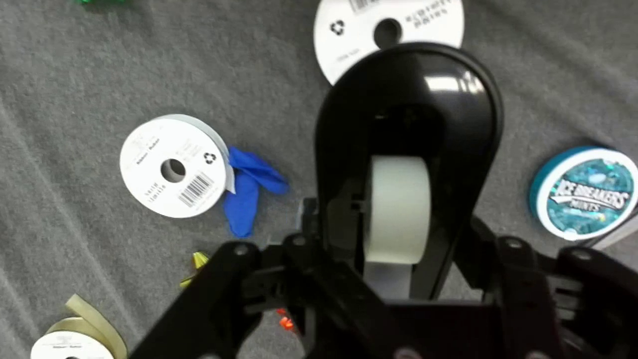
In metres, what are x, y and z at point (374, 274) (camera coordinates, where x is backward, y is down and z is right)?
(-0.151, 0.038, 0.022)

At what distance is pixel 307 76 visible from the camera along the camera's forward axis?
27.9cm

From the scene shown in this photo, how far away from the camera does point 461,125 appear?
4.80 inches

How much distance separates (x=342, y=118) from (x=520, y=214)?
10.03 inches

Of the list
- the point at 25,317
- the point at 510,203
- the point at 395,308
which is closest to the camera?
the point at 395,308

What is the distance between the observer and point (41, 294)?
0.355 m

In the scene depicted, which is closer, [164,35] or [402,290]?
[402,290]

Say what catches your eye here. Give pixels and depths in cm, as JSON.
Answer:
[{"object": "black tape dispenser", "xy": [406, 134], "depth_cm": 13.4}, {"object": "nearby ribbon spool", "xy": [354, 30], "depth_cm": 24.9}]

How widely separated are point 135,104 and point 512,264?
285mm

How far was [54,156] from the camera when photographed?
30.5cm

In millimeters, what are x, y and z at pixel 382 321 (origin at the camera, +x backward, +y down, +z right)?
(-79, 30, 13)

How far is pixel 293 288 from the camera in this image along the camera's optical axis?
0.386 feet

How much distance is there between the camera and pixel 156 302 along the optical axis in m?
0.355

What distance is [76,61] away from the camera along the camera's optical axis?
277 mm

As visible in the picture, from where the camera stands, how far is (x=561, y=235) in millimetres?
299

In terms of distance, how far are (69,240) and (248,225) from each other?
0.553 ft

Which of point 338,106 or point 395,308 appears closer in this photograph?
point 395,308

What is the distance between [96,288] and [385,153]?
339 mm
